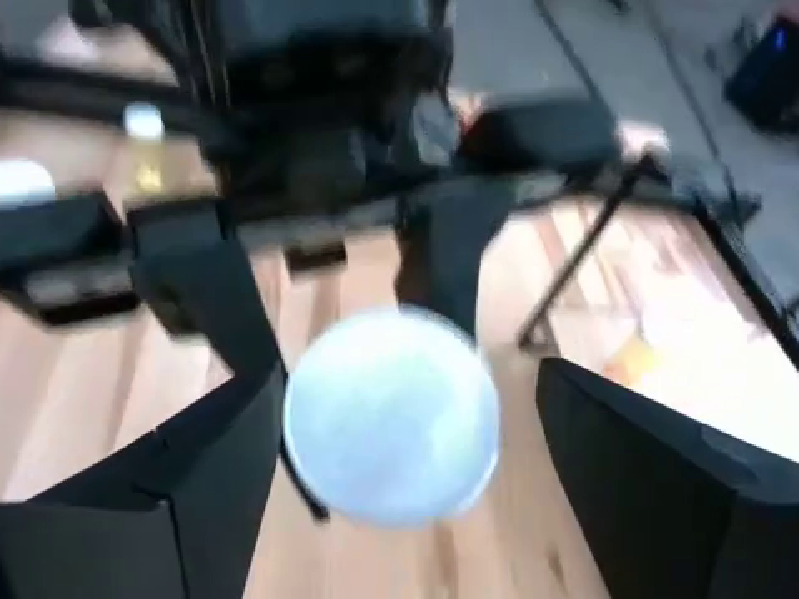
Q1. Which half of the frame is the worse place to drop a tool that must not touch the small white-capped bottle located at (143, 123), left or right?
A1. Left

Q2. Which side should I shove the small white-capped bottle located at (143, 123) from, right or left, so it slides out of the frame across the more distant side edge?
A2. Left

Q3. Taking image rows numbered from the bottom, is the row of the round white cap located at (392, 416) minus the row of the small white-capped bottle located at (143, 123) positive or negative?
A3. Negative

